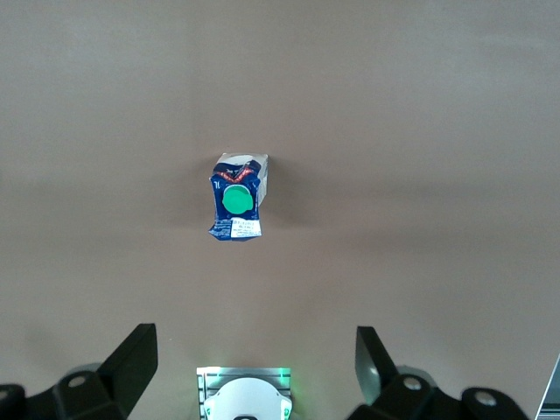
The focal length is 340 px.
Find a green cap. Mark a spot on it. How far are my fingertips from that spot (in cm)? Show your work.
Where the fingertips would meet: at (259, 334), depth ≈ 16.4 cm
Green cap: at (238, 200), depth ≈ 38.9 cm
Forward = object depth − fingertip depth = 38.9 − 16.4 = 22.5 cm
Right of the fingertips ≈ -3.9 cm
Down from the fingertips ≈ -7.2 cm
Distance = √(forward² + right² + down²) = √(22.5² + (-3.9)² + (-7.2)²) = 23.9 cm
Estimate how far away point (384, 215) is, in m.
0.604
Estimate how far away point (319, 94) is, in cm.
53.7
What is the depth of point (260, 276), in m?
0.638
